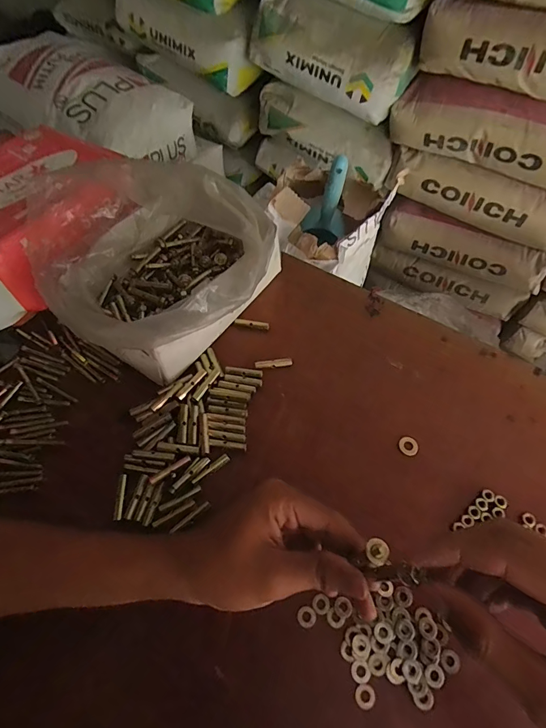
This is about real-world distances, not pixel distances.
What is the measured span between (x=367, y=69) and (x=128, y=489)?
34.15 inches

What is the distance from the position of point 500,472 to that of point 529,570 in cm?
19.6

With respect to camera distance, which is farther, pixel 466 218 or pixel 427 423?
pixel 466 218

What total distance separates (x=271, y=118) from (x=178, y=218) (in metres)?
0.633

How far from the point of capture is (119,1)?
918mm

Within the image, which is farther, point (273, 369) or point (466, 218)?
point (466, 218)

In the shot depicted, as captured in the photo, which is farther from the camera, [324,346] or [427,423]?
[324,346]

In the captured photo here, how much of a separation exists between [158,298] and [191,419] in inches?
5.18

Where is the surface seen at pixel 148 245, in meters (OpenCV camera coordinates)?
(-0.138, -0.132, 0.423)

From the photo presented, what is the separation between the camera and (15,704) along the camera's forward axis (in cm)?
26.0

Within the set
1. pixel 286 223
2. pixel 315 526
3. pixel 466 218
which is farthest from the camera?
pixel 466 218

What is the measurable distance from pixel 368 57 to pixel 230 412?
78.6 centimetres

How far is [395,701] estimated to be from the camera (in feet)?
0.848

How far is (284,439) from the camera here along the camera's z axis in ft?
1.135

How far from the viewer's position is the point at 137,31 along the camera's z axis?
93.4 cm

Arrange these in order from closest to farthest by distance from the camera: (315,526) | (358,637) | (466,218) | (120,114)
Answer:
(315,526) → (358,637) → (120,114) → (466,218)

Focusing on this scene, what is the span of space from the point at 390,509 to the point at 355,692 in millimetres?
124

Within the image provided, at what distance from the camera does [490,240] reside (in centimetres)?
89.1

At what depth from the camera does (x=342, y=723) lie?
254 millimetres

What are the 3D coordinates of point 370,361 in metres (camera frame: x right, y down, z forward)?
(0.100, -0.003, 0.394)

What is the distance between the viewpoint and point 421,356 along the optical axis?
39.6 centimetres

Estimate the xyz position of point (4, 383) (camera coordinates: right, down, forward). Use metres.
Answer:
(-0.248, 0.018, 0.353)

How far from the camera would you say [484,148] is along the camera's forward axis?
740 mm
